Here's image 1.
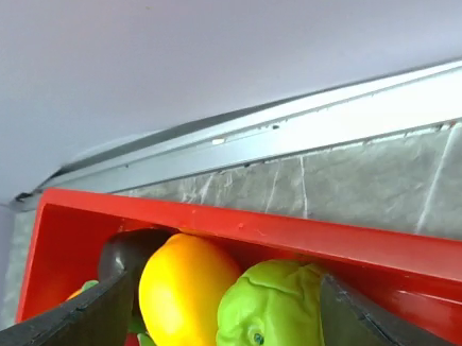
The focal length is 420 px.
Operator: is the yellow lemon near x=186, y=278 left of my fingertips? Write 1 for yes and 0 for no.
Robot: 1
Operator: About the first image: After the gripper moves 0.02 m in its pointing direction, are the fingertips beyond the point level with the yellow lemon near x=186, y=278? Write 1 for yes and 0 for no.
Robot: 0
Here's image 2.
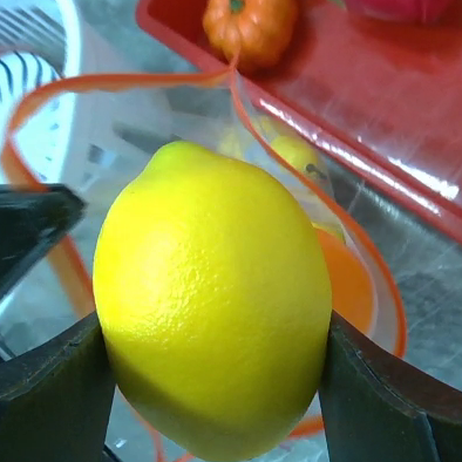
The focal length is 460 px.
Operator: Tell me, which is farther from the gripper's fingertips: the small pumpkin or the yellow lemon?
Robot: small pumpkin
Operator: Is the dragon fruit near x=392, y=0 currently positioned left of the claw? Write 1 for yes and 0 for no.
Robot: 0
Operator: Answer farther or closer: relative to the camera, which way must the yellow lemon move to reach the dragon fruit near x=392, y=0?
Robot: farther
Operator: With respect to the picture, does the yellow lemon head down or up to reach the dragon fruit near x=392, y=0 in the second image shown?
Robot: up
